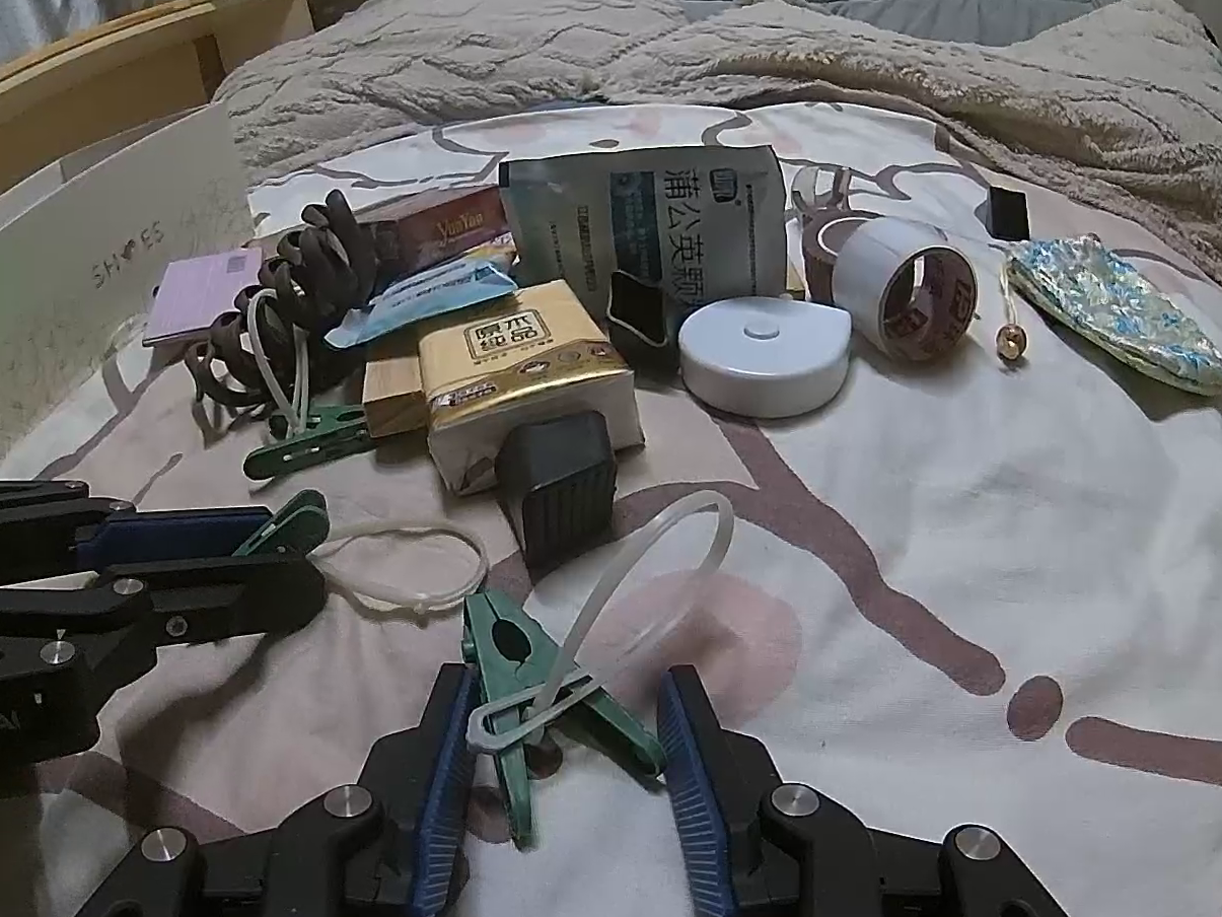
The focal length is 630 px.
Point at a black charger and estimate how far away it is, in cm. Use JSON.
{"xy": [565, 487], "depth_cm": 13.4}
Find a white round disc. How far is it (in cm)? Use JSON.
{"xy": [768, 345], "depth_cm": 17.0}
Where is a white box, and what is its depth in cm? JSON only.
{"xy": [88, 284], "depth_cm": 27.1}
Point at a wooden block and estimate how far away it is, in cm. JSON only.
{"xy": [392, 401], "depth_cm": 16.7}
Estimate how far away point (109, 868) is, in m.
0.090
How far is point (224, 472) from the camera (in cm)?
19.0
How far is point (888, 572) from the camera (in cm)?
12.5
